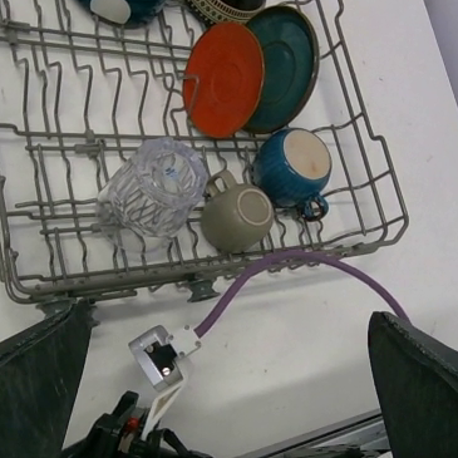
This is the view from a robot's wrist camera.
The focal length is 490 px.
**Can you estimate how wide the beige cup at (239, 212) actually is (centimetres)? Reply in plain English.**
Width-wise, the beige cup at (239, 212) comes in at 6.8 cm.

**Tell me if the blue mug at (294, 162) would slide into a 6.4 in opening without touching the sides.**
Yes

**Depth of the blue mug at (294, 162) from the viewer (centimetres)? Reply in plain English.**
Relative to the camera, the blue mug at (294, 162) sits at a depth of 52.8 cm.

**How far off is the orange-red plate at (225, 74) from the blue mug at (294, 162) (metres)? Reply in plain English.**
The Euclidean distance from the blue mug at (294, 162) to the orange-red plate at (225, 74) measures 0.118 m.

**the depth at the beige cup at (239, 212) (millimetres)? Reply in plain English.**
From the lens, the beige cup at (239, 212) is about 485 mm away.

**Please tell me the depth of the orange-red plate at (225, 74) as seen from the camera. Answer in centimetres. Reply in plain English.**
The orange-red plate at (225, 74) appears at a camera distance of 51.8 cm.

